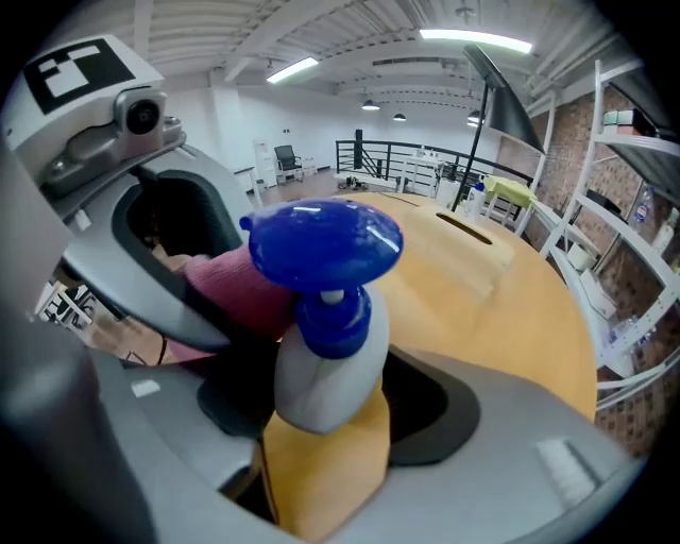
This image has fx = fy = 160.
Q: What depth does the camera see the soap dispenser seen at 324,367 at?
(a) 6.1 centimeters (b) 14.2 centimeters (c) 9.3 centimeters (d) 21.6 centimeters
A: (a)
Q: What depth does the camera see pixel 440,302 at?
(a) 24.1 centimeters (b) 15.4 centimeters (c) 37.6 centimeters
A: (a)
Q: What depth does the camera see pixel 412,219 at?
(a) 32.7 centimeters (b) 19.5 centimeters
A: (a)
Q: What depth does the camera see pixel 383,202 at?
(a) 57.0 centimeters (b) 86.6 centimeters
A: (a)
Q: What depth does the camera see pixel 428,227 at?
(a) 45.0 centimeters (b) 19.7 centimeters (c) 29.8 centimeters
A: (c)
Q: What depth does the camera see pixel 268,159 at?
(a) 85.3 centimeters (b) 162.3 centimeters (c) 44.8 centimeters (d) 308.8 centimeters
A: (d)
